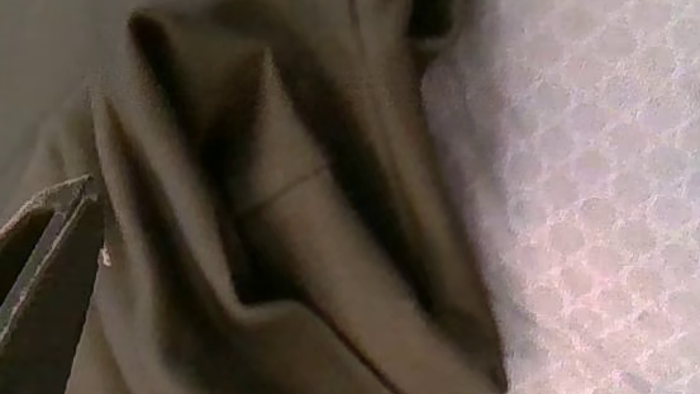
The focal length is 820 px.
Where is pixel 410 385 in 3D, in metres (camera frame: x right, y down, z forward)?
(0.013, 0.040, 0.169)

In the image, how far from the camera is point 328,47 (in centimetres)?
15.1

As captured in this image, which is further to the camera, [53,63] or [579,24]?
[53,63]

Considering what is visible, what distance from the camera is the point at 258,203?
0.159 metres

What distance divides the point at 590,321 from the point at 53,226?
108 mm

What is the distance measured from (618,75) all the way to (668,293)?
0.140ft

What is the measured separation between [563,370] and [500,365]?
0.013 metres

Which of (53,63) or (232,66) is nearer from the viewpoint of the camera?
(232,66)

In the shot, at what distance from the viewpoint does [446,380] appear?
16.7cm

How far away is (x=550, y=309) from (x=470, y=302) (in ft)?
0.055

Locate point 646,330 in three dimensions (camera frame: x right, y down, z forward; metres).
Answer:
(0.059, 0.026, 0.160)

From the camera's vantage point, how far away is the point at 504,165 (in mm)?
167

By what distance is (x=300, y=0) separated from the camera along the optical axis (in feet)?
0.491

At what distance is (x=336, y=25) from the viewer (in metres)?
0.148

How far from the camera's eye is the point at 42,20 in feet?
0.703

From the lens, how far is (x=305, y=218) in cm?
15.7

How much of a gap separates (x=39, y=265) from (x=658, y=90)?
0.111m

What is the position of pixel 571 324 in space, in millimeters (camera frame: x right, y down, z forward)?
(46, 26, 167)

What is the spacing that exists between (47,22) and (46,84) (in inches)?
0.63

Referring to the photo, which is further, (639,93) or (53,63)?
(53,63)

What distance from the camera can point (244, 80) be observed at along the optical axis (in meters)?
0.156
